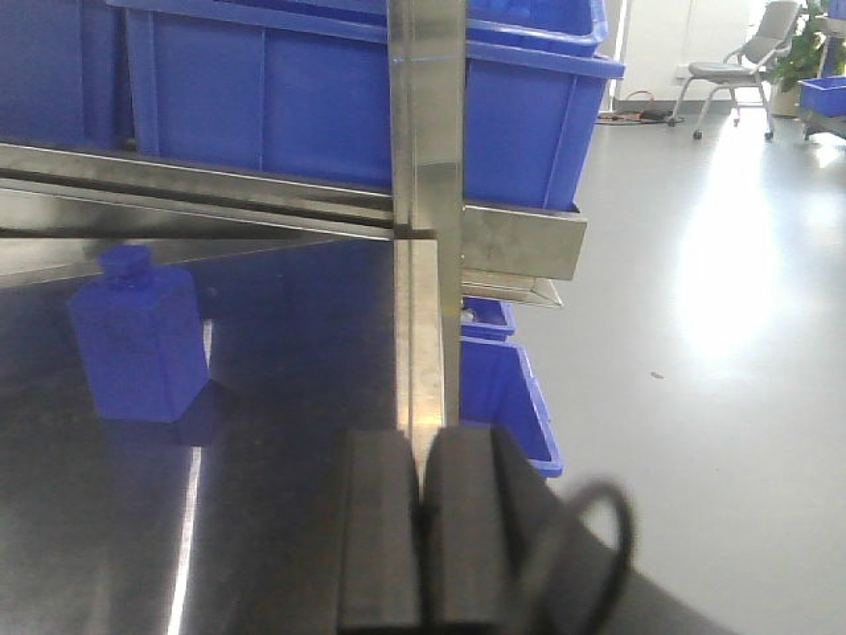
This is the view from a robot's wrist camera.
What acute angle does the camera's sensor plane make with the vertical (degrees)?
28 degrees.
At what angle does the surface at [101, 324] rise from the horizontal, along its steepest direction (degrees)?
89 degrees.
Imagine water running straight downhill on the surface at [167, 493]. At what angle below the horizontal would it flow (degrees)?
0 degrees.
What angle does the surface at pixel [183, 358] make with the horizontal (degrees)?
89 degrees.
